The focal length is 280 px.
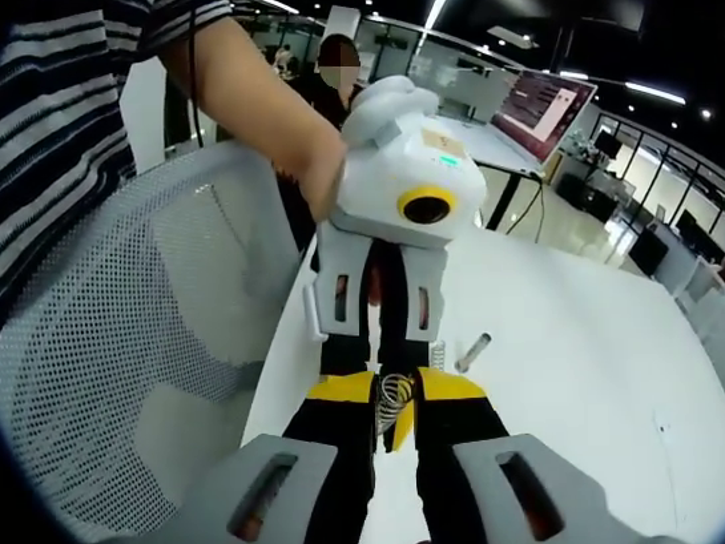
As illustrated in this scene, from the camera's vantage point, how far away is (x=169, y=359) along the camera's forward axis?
175 mm

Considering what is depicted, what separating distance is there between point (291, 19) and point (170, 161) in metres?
5.662

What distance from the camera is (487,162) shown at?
473 mm

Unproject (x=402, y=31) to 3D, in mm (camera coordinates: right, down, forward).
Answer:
(615, -4327, 3667)

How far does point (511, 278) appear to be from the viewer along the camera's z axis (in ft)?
1.442

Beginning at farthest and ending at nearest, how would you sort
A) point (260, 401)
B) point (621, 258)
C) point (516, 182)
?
point (621, 258)
point (516, 182)
point (260, 401)

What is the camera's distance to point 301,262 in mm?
376

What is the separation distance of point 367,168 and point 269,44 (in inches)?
224.39

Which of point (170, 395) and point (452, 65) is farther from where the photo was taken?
point (452, 65)

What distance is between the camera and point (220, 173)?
226 mm

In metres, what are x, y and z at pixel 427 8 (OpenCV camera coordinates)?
(0.997, -4.479, 3.118)

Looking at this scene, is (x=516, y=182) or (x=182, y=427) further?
(x=516, y=182)

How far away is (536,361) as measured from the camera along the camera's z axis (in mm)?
307

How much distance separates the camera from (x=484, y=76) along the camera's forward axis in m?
3.817

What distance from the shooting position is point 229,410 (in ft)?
0.742

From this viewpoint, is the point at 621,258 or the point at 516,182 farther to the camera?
the point at 621,258

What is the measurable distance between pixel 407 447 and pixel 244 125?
304 mm

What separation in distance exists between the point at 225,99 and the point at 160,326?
0.186 m

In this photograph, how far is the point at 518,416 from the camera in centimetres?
24.3

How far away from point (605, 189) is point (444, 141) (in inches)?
202.10

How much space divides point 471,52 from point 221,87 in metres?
5.513

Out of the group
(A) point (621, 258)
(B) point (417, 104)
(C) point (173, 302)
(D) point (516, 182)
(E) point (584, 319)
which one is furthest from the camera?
(A) point (621, 258)

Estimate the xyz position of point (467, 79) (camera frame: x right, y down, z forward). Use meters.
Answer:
(1.839, -3.465, 3.940)
